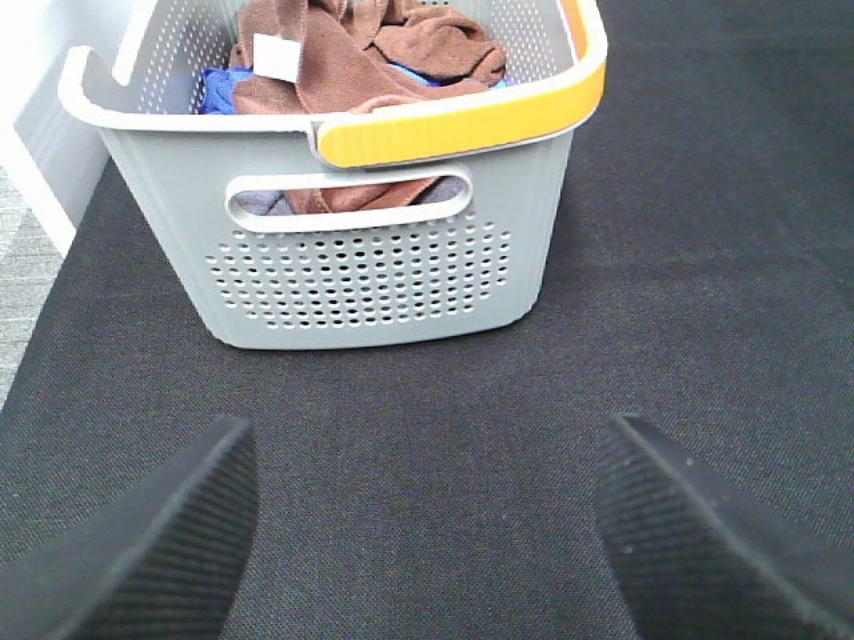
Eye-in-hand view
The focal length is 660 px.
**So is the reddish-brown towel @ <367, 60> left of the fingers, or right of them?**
left

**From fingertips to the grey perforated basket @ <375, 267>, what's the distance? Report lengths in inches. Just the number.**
10.1

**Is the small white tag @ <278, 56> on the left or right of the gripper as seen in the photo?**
left

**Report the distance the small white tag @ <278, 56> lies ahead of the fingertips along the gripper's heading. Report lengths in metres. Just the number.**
0.375

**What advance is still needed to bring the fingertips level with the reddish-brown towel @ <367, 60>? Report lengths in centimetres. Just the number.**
42.9

